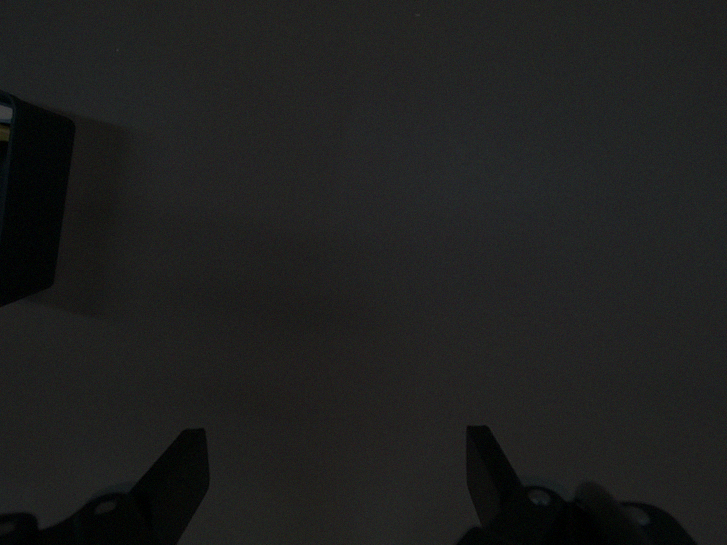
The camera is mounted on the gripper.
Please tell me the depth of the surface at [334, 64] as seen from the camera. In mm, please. 514 millimetres.
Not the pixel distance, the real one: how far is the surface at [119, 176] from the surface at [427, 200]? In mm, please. 386 millimetres.
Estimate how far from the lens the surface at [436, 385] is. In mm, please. 570 millimetres.
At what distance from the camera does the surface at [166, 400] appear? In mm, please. 594 millimetres.
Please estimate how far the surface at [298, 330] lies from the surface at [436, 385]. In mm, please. 194 millimetres.
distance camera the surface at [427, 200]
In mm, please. 534 millimetres.
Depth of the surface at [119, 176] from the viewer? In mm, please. 548 millimetres.
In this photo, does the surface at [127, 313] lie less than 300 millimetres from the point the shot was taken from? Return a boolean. False
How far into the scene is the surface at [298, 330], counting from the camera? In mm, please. 568 millimetres.
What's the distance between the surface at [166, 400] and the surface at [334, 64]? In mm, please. 486 millimetres.
